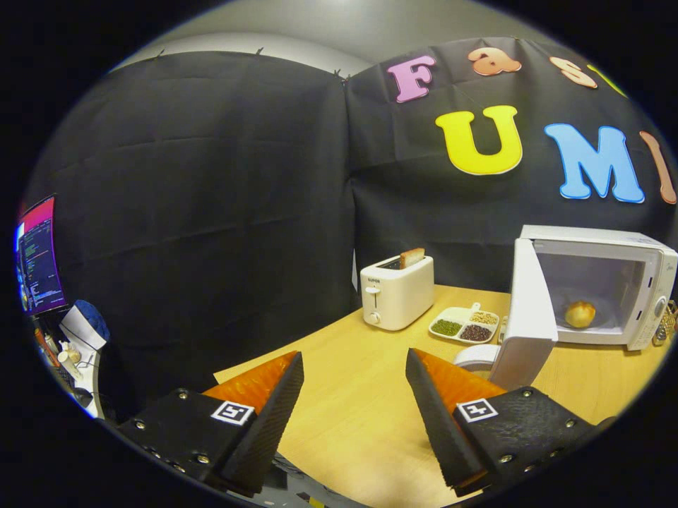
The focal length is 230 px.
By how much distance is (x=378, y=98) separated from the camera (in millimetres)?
845

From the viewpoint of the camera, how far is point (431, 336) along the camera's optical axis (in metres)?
0.458

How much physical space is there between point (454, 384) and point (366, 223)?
0.955 metres

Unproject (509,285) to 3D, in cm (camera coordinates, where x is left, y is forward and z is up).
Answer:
(-56.7, 61.5, -11.5)

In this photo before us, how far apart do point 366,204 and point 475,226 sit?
486mm

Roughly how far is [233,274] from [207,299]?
13.1cm

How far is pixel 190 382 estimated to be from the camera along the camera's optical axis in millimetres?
578

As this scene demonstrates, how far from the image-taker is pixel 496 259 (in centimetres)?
64.1

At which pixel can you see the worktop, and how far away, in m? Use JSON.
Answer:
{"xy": [364, 409], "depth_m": 0.274}

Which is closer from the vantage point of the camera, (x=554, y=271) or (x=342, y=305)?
(x=554, y=271)

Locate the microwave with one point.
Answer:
(604,282)

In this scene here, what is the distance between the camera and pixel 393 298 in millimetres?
476

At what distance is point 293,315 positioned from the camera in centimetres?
84.7

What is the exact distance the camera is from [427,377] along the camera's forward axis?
0.328 ft

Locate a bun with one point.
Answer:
(580, 314)

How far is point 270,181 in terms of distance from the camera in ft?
2.498

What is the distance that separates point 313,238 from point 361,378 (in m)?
0.639

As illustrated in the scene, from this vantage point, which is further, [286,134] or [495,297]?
[286,134]

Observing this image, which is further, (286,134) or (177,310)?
(286,134)

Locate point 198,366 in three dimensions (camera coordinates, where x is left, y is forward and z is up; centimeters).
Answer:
(50.7, 60.8, -44.1)
